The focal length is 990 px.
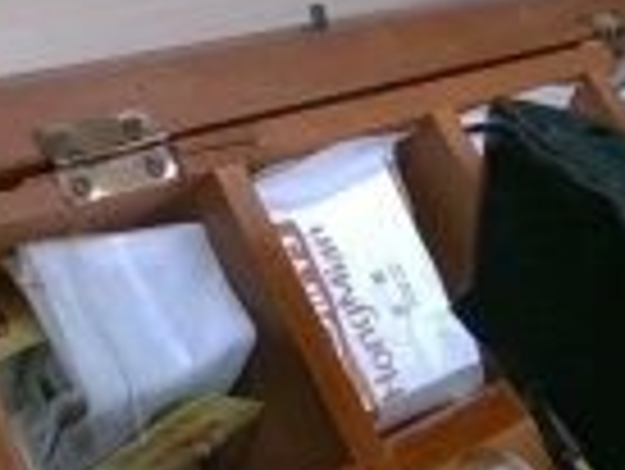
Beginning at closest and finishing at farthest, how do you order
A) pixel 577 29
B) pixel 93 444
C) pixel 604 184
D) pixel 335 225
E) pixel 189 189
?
pixel 604 184
pixel 93 444
pixel 189 189
pixel 335 225
pixel 577 29

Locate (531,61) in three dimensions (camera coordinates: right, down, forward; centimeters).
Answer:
(5.3, -4.3, 25.8)

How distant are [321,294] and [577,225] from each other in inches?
4.81

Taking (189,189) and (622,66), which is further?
(622,66)

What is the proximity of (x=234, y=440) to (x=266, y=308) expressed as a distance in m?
0.03

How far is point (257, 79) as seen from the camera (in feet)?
0.67

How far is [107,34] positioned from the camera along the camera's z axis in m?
0.25

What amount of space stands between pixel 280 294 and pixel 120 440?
39 millimetres

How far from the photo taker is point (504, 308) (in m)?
0.10

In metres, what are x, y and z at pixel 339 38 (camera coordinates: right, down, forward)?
(0.006, -0.045, 0.228)

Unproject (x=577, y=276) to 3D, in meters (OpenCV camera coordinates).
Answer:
(0.021, 0.003, 0.089)

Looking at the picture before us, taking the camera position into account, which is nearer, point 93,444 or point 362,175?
point 93,444

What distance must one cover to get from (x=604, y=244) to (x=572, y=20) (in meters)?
0.21

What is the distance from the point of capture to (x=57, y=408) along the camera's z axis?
0.521ft

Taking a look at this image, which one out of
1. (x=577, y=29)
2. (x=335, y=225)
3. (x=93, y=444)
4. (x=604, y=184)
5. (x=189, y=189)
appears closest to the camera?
(x=604, y=184)

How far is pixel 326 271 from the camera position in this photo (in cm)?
21.1

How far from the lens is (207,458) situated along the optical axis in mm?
190

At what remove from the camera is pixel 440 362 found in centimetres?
21.8

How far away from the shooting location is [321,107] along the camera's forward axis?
0.699 feet

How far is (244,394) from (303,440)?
0.044 feet

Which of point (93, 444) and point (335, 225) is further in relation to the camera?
point (335, 225)

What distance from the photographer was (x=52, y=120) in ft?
0.56

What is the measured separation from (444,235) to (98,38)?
0.10 m
